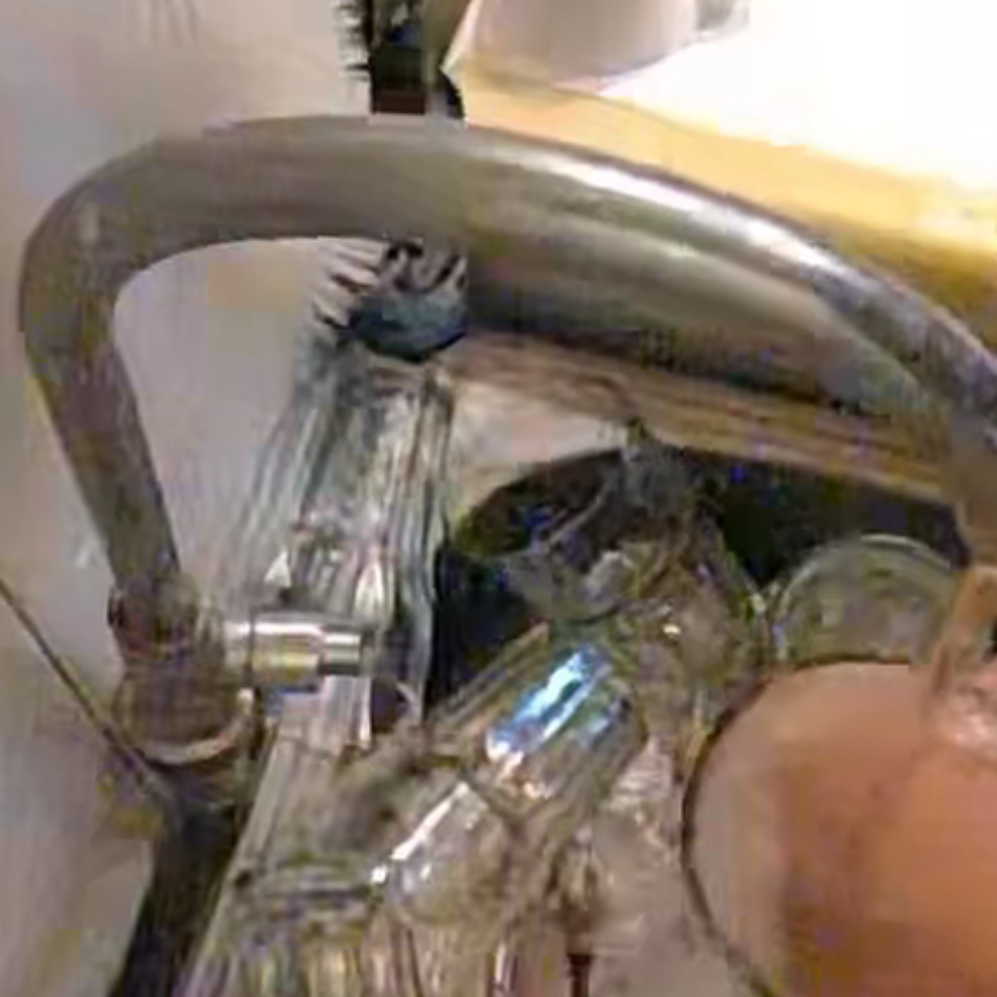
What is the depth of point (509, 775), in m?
0.640
